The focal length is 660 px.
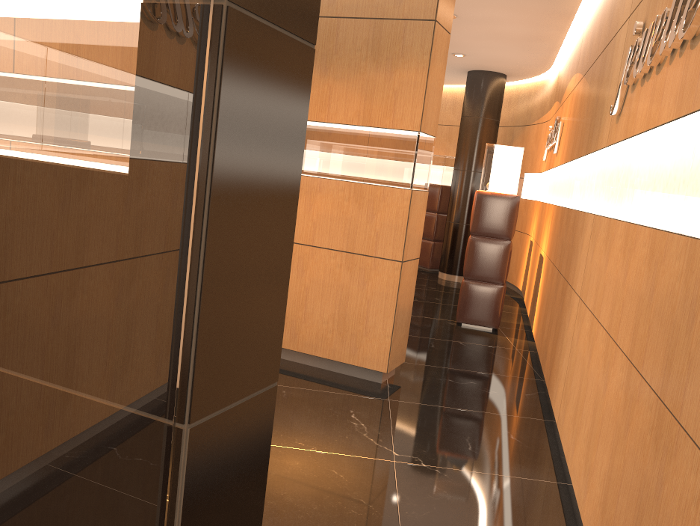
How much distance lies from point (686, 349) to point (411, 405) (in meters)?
2.78

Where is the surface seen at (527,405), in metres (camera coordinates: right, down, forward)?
(1.31, 1.04, 4.86)

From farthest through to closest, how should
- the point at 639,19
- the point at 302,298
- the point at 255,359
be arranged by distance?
the point at 302,298, the point at 639,19, the point at 255,359

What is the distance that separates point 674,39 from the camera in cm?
247

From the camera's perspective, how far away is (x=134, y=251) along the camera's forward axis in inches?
45.4

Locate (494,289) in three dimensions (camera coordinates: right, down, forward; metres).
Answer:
(1.56, 0.29, 7.19)

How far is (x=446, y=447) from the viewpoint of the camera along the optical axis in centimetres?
389

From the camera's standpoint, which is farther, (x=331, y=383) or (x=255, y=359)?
(x=331, y=383)

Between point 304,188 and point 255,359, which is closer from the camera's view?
point 255,359

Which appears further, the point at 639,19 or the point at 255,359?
the point at 639,19

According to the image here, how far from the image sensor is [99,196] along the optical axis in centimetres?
103

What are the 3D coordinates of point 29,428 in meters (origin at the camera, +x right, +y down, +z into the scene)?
(-0.46, 0.24, 0.94)

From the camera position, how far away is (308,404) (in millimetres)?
4304

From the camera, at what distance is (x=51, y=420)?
0.99m

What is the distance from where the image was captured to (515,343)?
683 cm

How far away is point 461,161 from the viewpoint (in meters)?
10.5

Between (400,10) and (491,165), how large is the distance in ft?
9.30

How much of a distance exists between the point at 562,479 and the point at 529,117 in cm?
789

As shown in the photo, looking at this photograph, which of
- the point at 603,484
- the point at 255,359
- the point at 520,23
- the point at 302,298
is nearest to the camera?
the point at 255,359

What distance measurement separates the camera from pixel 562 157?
661cm

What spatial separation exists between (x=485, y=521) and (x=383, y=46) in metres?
3.18

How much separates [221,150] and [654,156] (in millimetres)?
2017

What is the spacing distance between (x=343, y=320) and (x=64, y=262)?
4029 mm
